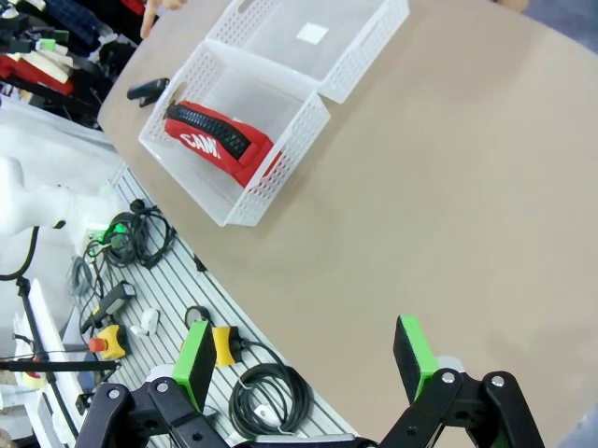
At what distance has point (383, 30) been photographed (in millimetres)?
405

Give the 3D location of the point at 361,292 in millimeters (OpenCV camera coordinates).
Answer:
(74, 75, 398)

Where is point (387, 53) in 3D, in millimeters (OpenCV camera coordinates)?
(127, -254, 432)

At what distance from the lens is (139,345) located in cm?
76.5

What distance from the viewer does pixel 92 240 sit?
0.818 metres

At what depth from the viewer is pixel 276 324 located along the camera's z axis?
1.456ft

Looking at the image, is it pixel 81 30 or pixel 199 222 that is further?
pixel 81 30

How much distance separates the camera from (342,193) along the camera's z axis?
431mm

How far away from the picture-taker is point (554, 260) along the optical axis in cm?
29.6

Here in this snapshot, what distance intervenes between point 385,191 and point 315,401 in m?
0.372

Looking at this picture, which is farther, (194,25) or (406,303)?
(194,25)

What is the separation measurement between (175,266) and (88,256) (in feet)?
1.235

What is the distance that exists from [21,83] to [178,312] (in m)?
1.889

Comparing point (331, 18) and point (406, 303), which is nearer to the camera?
point (406, 303)

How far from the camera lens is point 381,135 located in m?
0.419

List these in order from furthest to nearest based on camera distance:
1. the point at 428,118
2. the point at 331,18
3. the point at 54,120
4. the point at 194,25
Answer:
the point at 54,120 > the point at 194,25 > the point at 331,18 > the point at 428,118

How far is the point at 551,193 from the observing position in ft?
1.007

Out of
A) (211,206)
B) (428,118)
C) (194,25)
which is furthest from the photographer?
(194,25)

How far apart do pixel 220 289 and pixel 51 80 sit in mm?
1754

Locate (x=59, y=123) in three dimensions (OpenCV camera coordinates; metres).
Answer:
(-1.559, -0.696, 1.743)

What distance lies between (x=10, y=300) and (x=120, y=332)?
4.616 ft

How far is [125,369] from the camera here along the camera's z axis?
782mm

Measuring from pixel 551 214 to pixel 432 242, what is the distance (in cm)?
14.8
